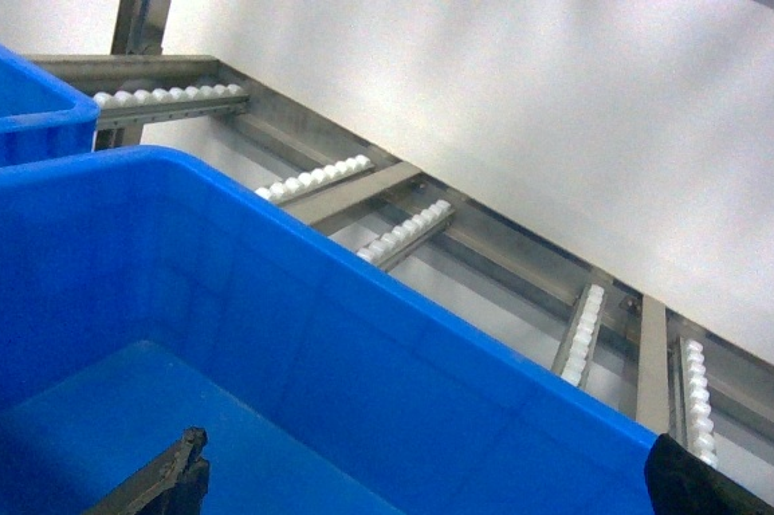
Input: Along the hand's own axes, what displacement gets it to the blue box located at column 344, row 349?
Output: Left 3.4 cm, down 11.0 cm, forward 20.8 cm
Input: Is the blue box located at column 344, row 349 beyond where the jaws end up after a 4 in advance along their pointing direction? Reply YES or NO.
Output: YES
